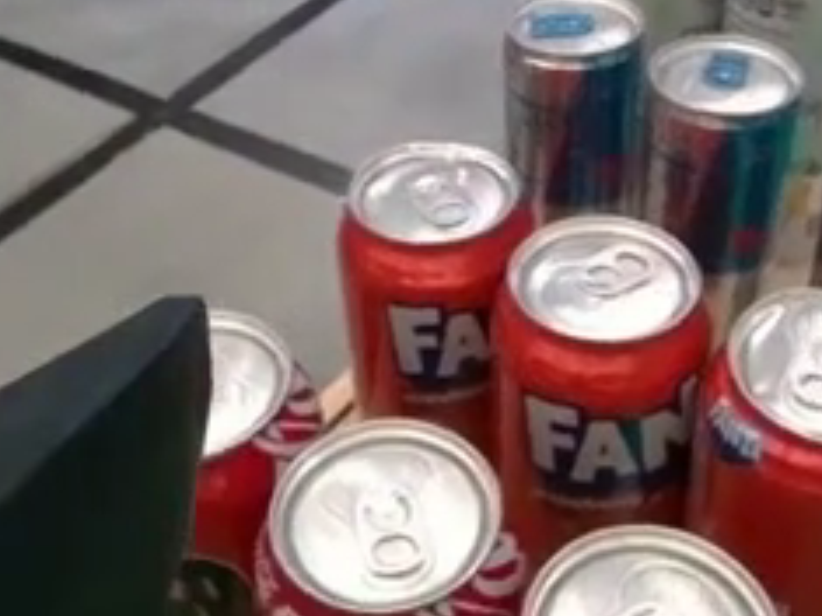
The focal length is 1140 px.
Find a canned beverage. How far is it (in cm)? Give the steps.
Position in the image: (393, 572)
Edges: (260, 595), (519, 595)
Size in pixels = 519 - 260 = 259 px
Actual size ≈ 5.8 cm
Depth = focal length * actual size / size in pixels = 1140 * 5.8 / 259 = 25.5 cm
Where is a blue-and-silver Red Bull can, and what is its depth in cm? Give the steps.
Position in the image: (718, 75)
Edges: (649, 184), (785, 188)
Size in pixels = sqrt((785 - 649)^2 + (188 - 184)^2) = 136 px
Actual size ≈ 4.7 cm
Depth = focal length * actual size / size in pixels = 1140 * 4.7 / 136 = 39.4 cm
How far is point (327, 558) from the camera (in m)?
0.253
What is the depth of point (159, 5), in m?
2.443
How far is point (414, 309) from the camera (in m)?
0.349
